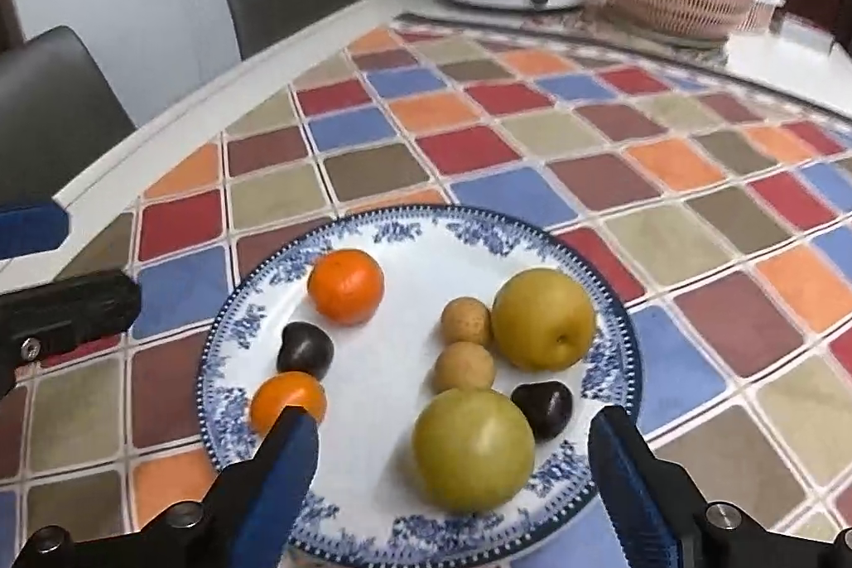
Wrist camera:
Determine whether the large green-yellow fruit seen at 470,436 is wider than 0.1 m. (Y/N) N
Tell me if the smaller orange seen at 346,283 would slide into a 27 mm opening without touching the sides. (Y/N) N
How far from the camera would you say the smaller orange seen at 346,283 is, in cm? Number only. 24.9
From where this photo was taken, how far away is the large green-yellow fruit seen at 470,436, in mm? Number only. 176
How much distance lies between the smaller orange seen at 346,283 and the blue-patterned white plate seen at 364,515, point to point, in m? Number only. 0.112
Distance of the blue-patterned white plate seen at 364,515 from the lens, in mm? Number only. 188
